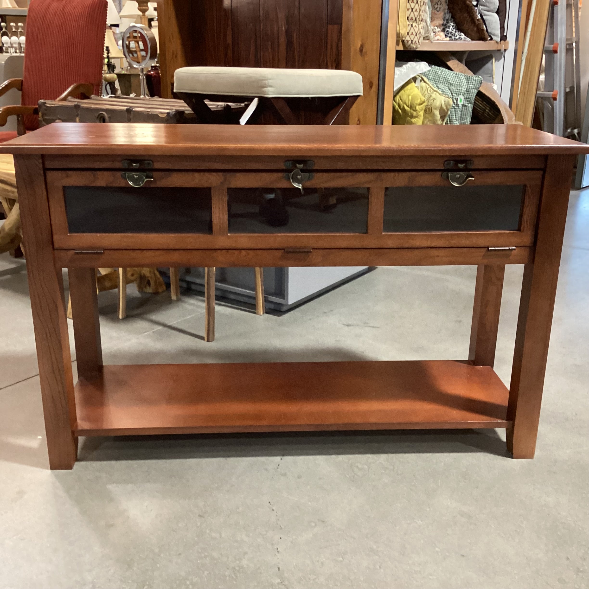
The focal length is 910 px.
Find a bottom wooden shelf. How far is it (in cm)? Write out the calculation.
Pixel: (290, 399)
Endpoints: (78, 401), (505, 393)
Size in the image = √((505 − 78)² + (401 − 393)²) = 427 px
True size ≈ 114.0 cm
Depth = focal length × true size / size in the image = 910 × 114.0 / 427 = 243.0 cm
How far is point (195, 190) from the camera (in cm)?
212.5
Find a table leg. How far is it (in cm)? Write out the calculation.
Pixel: (47, 313)
Endpoints: (28, 155), (66, 466)
Size in the image = √((66 − 28)² + (466 − 155)²) = 313 px
True size ≈ 75.0 cm
Depth = focal length × true size / size in the image = 910 × 75.0 / 313 = 218.1 cm
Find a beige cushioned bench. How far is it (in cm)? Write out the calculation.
Pixel: (271, 93)
Endpoints: (174, 89), (361, 95)
Size in the image = √((361 − 174)² + (95 − 89)²) = 187 px
True size ≈ 57.3 cm
Depth = focal length × true size / size in the image = 910 × 57.3 / 187 = 278.8 cm
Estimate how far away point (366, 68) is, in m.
3.373
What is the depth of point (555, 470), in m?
2.317
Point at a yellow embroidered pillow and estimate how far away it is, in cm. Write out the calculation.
Pixel: (433, 103)
Endpoints: (422, 76), (441, 124)
Size in the image = √((441 − 422)² + (124 − 76)²) = 52 px
True size ≈ 21.0 cm
Depth = focal length × true size / size in the image = 910 × 21.0 / 52 = 367.5 cm
